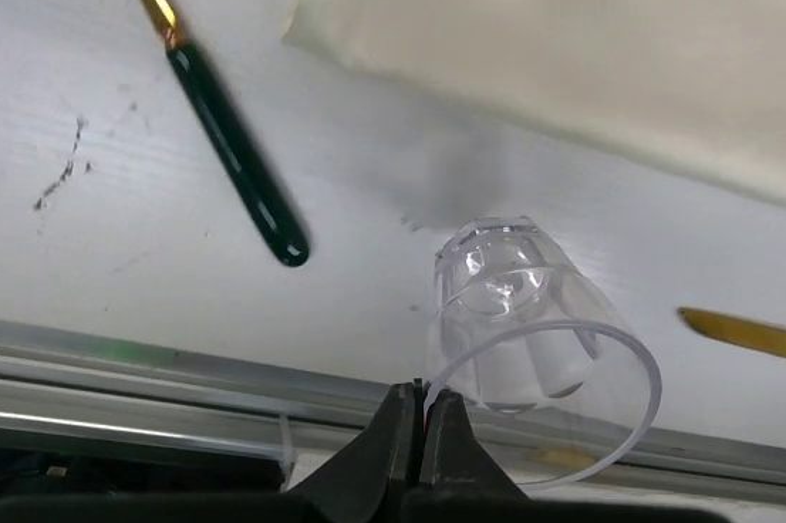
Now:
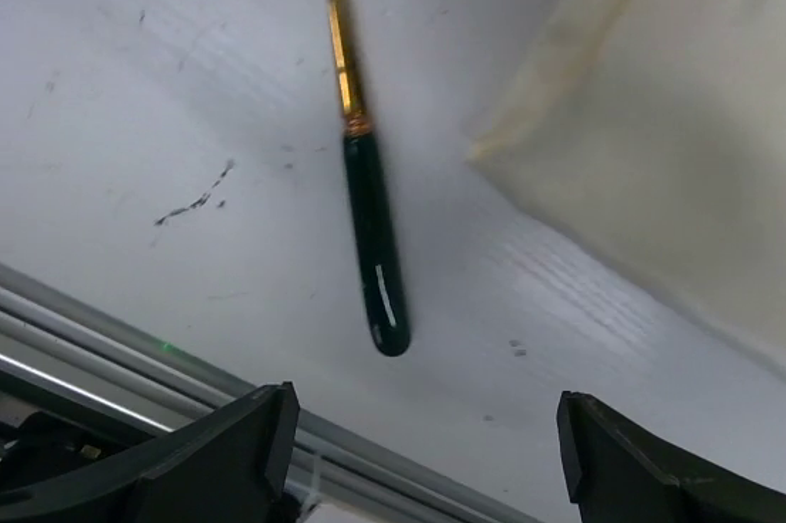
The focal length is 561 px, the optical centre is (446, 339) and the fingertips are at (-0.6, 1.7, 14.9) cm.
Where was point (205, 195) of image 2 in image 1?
[69, 163]
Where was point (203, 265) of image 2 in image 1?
[96, 238]
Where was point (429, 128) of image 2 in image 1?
[240, 15]
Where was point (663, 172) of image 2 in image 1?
out of view
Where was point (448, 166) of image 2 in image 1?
[271, 50]
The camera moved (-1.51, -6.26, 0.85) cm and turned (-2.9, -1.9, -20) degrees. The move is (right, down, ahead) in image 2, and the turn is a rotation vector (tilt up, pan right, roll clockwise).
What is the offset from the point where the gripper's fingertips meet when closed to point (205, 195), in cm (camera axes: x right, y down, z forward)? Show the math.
Match in image 1: (69, 163)
Lens distortion: small
Corrected for the turn = (69, 163) rotated by (2.9, 1.9, 20) degrees = (174, 19)
Disparity in y = 19 - 195 = -176 px
Pixels from centre = 19 - 339 = -320 px
Depth = (focal length * move down - pixels from centre * move ahead) / disparity = (561 * (-6.26) - (-320) * 0.85) / (-176) = (-3511.86 - (-272)) / (-176) = -3239.86 / (-176) = 18.4 cm
Right of the camera = (x - centre x) * depth / focal length = (205 - 446) * 18.4 / 561 = -7.9 cm
Down from the camera = (y - centre y) * depth / focal length = (195 - 339) * 18.4 / 561 = -4.7 cm
From the fingertips = (right, down, depth) - fingertips = (-7.9, -4.7, 18.4) - (-0.6, 1.7, 14.9) = (-7.3, -6.4, 3.5) cm
If I closed now, would that point be between the fingertips? no
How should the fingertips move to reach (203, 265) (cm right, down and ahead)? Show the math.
Match in image 1: (96, 238)
Lens distortion: small
Corrected for the turn = (96, 238) rotated by (2.9, 1.9, 20) degrees = (176, 100)
Disparity in y = 100 - 265 = -165 px
Pixels from centre = 100 - 339 = -239 px
Depth = (focal length * move down - pixels from centre * move ahead) / disparity = (561 * (-6.26) - (-239) * 0.85) / (-165) = (-3511.86 - (-203.15)) / (-165) = -3308.71 / (-165) = 20.1 cm
Right of the camera = (x - centre x) * depth / focal length = (203 - 446) * 20.1 / 561 = -8.7 cm
Down from the camera = (y - centre y) * depth / focal length = (265 - 339) * 20.1 / 561 = -2.7 cm
From the fingertips = (right, down, depth) - fingertips = (-8.7, -2.7, 20.1) - (-0.6, 1.7, 14.9) = (-8.1, -4.4, 5.2) cm
If I closed now, would that point be between the fingertips? no
